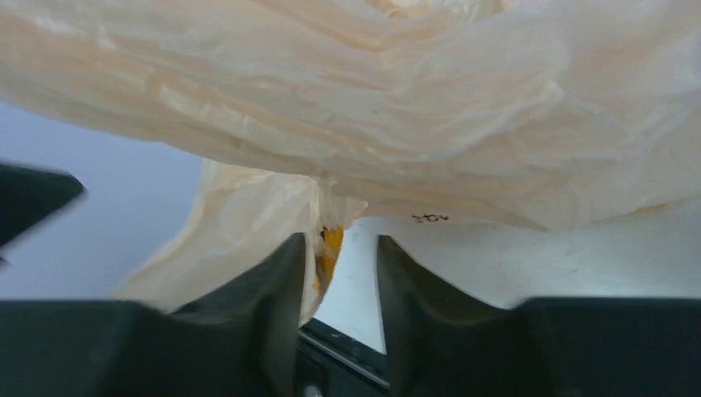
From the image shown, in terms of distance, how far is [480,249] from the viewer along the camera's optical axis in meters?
0.28

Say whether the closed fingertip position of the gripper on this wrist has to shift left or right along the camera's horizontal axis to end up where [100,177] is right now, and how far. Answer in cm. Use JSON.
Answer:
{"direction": "left", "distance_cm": 41.3}

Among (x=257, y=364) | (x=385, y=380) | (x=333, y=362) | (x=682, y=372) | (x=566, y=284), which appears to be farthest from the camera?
(x=333, y=362)

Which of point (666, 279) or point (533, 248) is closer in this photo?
point (666, 279)

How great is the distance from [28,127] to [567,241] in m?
0.71

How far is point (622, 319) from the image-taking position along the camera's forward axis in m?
0.03

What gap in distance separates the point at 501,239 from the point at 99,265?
632 millimetres

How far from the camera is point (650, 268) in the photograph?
199 mm

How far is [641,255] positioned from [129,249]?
69.7cm

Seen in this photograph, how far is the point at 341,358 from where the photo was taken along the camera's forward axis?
0.40m

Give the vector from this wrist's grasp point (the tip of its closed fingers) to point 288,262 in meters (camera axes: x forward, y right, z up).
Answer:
(-0.041, -0.015, -0.001)

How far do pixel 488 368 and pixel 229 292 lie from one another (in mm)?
61

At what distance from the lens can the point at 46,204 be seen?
0.597ft

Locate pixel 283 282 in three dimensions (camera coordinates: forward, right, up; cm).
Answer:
(9.5, -1.7, -2.2)

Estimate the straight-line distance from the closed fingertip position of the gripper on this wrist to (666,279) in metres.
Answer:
0.18

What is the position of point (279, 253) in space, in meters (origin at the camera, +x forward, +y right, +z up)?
(0.118, -0.022, -0.018)

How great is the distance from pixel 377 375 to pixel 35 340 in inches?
14.56

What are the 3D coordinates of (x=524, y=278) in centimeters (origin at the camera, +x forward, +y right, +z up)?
(25.3, 12.5, -5.7)

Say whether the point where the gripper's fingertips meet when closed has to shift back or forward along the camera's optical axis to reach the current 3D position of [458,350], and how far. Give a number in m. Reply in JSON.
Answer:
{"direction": "back", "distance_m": 0.100}

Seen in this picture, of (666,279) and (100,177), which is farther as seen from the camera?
(100,177)

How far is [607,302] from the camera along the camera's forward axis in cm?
3.5

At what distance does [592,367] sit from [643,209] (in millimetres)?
227

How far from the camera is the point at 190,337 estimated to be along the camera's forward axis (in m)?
0.04

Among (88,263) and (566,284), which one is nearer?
(566,284)

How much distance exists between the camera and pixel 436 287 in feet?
0.29

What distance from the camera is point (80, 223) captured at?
58.1 cm

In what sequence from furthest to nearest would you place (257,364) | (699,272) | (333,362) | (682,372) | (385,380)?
(333,362) → (385,380) → (699,272) → (257,364) → (682,372)
